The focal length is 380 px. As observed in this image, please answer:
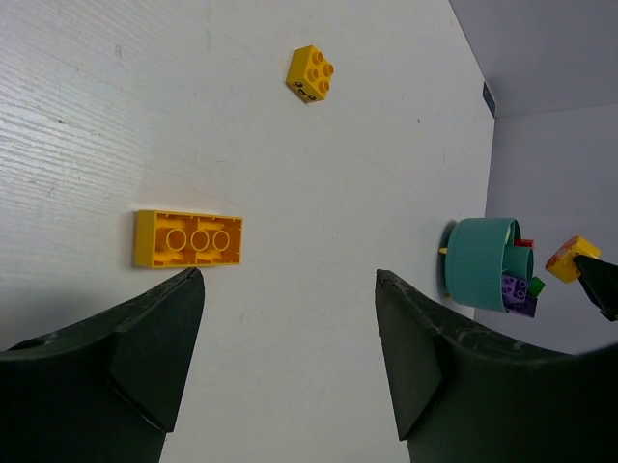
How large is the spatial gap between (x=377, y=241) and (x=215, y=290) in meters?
0.232

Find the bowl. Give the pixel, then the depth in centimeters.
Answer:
(473, 270), 55.7 centimeters

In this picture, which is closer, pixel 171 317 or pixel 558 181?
pixel 171 317

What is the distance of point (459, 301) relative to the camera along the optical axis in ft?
1.979

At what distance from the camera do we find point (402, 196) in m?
0.487

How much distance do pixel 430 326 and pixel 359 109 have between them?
13.64 inches

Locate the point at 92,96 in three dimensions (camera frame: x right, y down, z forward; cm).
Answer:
(-11.0, -7.3, 19.7)

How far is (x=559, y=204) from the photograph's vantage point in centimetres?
78.0

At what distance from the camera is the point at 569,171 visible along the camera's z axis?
782 millimetres

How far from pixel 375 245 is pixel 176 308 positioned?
0.346 metres

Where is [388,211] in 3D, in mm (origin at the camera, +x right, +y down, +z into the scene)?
(106, -29, 463)

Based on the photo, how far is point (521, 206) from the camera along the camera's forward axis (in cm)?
82.1

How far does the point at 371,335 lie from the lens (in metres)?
0.445

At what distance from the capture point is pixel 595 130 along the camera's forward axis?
768 mm

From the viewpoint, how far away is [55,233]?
0.616 feet

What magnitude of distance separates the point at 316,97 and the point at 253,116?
2.63 inches

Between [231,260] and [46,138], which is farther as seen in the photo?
[231,260]

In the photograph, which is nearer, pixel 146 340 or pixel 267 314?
pixel 146 340
